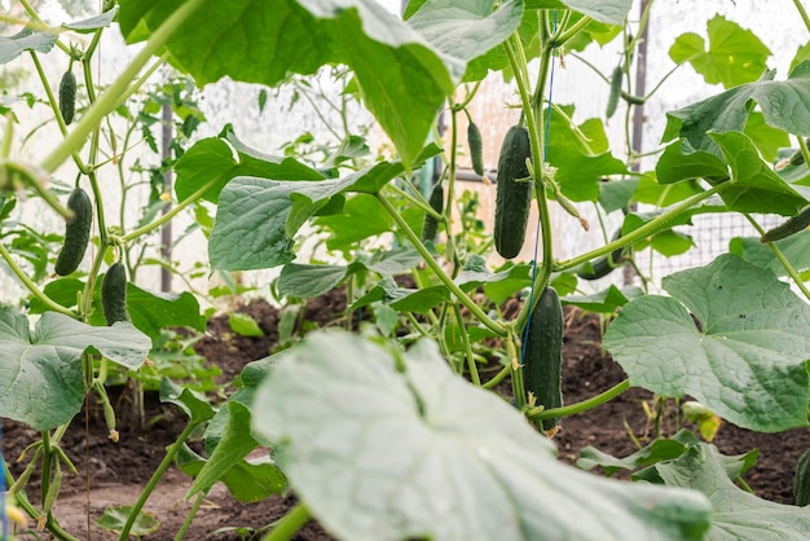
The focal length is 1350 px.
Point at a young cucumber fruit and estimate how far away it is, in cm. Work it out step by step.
Position in the image: (545, 355)
Endpoints: (545, 431), (546, 287)
Apparent span = sqrt((546 - 545)**2 + (431 - 287)**2) = 144 px
True span ~ 11.6 cm
Distance from the camera = focal length * true span / apparent span = 1350 * 11.6 / 144 = 108.8 cm
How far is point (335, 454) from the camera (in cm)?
66.2
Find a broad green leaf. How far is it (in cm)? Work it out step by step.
Position in the image: (278, 215)
Endpoints: (208, 246), (434, 145)
Apparent span = sqrt((434 - 208)**2 + (246 - 145)**2) = 248 px
True span ~ 21.3 cm
Distance from the camera = focal length * true span / apparent span = 1350 * 21.3 / 248 = 115.9 cm
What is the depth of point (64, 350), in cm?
107.6
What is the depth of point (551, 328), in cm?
108.5
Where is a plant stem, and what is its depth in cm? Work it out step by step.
Position in the image: (642, 229)
Endpoints: (557, 269), (727, 184)
Apparent span = sqrt((727 - 557)**2 + (269 - 184)**2) = 190 px
True span ~ 15.6 cm
Distance from the camera = focal length * true span / apparent span = 1350 * 15.6 / 190 = 110.8 cm
